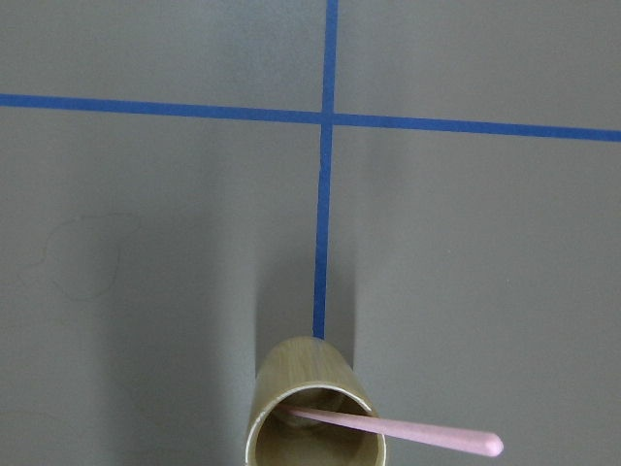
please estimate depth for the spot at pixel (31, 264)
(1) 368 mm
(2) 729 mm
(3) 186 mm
(1) 368 mm
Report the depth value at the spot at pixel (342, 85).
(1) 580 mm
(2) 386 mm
(2) 386 mm
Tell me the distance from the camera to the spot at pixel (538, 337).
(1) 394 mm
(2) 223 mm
(1) 394 mm
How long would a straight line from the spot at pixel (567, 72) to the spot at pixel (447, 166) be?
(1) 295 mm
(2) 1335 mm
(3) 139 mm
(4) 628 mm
(3) 139 mm
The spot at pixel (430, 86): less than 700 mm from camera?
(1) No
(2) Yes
(2) Yes
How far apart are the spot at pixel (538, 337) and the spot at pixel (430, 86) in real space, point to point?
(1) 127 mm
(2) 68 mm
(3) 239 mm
(3) 239 mm
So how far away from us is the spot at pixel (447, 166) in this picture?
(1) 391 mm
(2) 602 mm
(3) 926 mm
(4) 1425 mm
(1) 391 mm
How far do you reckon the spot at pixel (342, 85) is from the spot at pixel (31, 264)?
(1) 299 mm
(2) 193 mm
(1) 299 mm
